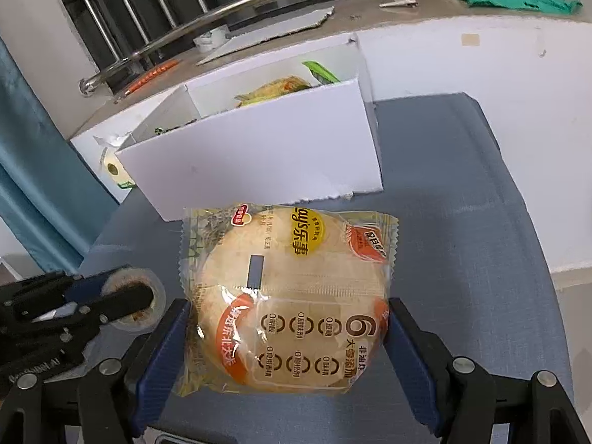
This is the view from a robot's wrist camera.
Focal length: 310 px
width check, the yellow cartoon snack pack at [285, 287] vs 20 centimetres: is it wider no
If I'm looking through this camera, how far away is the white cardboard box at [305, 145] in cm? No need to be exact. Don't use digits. twenty-eight centimetres
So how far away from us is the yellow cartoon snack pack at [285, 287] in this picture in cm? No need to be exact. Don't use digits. eleven centimetres
